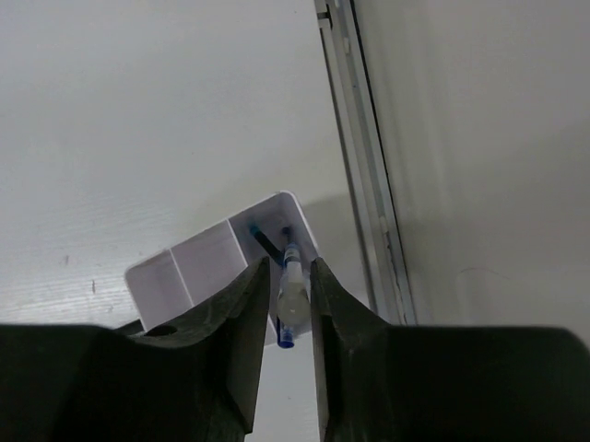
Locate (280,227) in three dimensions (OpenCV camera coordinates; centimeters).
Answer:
(-2.2, 0.9, 35.1)

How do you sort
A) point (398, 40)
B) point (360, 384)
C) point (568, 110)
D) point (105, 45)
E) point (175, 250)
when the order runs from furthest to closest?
point (105, 45)
point (398, 40)
point (175, 250)
point (568, 110)
point (360, 384)

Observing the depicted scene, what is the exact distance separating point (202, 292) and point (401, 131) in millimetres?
255

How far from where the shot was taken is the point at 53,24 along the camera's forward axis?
370 millimetres

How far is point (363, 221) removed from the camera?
1.306ft

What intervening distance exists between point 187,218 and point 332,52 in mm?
245

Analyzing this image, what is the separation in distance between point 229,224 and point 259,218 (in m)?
0.058

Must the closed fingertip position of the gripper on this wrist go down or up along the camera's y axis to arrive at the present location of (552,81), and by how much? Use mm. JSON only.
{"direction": "up", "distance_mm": 85}

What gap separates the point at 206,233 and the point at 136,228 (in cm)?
12.5

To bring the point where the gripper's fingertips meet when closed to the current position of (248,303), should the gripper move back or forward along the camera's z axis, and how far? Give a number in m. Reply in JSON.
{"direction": "back", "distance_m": 0.043}

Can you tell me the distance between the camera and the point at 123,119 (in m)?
0.368

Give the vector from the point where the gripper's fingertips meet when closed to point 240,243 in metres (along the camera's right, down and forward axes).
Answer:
(-0.039, -0.001, 0.108)

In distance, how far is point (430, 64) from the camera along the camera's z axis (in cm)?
28.8

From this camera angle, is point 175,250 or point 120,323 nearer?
point 175,250

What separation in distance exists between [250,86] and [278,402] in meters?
0.324

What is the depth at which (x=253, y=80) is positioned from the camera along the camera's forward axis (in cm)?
38.2

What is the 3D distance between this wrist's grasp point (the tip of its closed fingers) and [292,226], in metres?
0.168

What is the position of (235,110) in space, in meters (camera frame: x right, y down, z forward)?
(-0.071, -0.113, 0.377)

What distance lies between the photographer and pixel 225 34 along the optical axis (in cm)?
38.3

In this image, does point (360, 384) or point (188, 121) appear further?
point (188, 121)

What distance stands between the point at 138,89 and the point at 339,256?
27.0 cm

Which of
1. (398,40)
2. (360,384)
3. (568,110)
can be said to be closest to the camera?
(360,384)

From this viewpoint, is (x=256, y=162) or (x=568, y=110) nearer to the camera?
(x=568, y=110)

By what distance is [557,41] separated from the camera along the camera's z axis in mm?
165

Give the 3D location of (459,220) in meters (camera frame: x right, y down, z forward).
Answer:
(0.123, 0.002, 0.284)

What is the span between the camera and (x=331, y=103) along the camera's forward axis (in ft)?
1.266

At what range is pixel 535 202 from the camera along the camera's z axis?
0.197 meters
